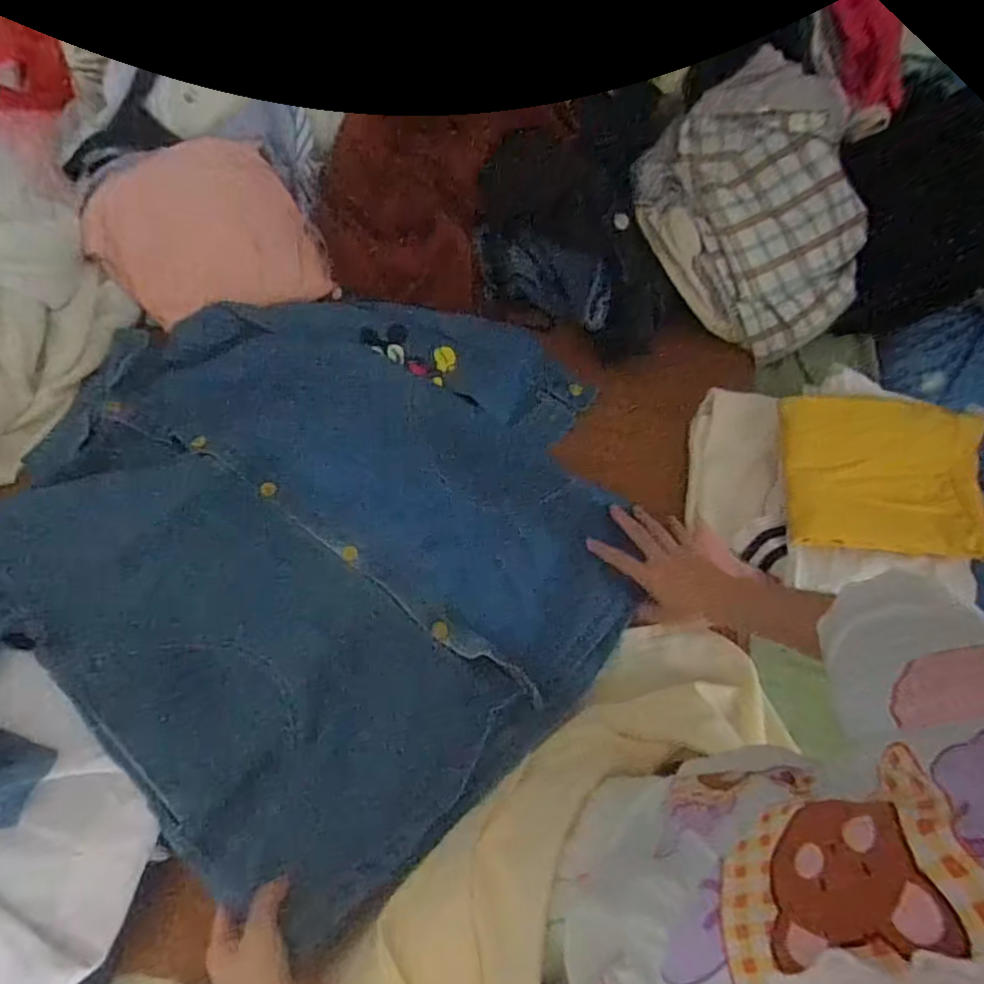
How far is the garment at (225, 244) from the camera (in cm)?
76.7
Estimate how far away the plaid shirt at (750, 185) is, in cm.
71.2
